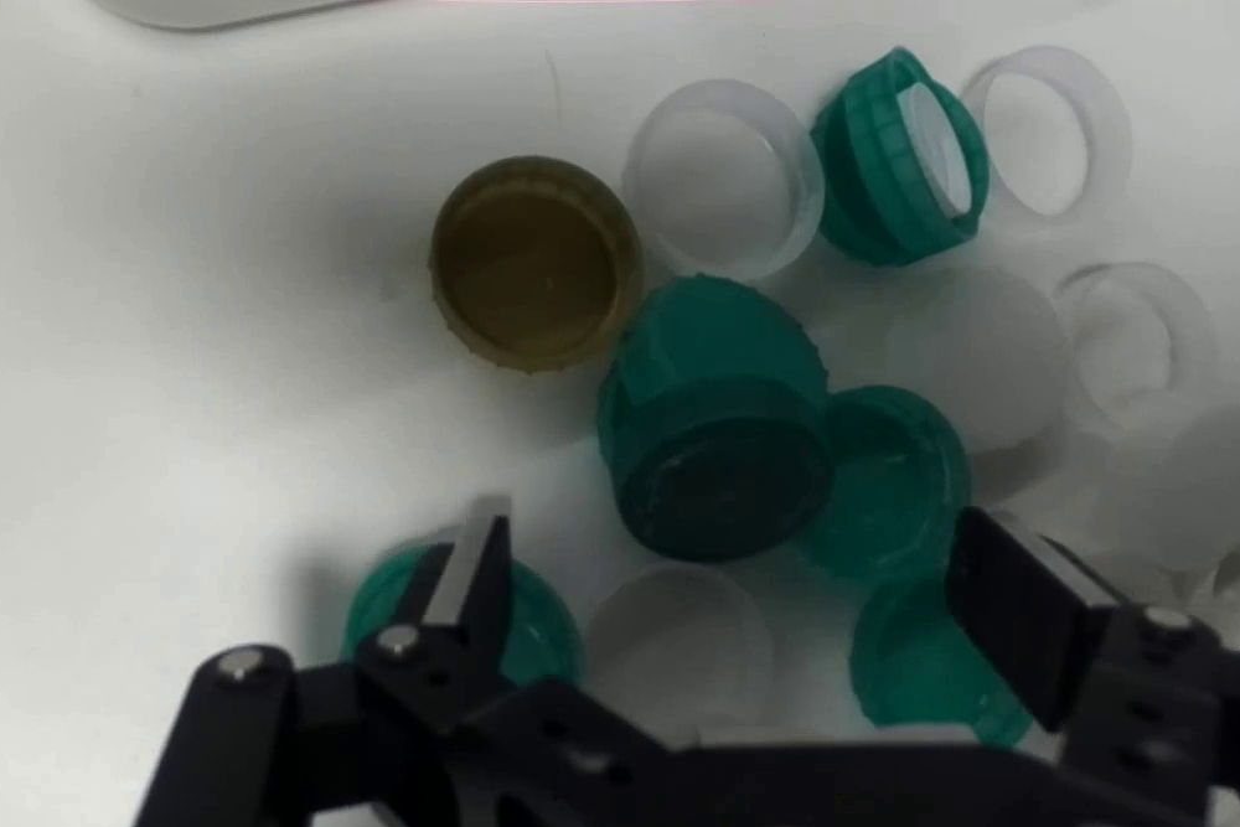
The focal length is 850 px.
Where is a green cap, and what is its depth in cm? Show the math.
Location: (877, 541)
Edge pixels: (871, 588), (910, 392)
Size in pixels = sqrt((910 - 871)^2 + (588 - 392)^2) = 200 px
Real size: about 4.2 cm
Depth = focal length * real size / size in pixels = 850 * 4.2 / 200 = 17.9 cm
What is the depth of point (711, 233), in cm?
17.6
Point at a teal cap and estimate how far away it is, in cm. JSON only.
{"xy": [546, 640], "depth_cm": 16.0}
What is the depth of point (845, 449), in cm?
17.8
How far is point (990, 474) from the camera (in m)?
0.191
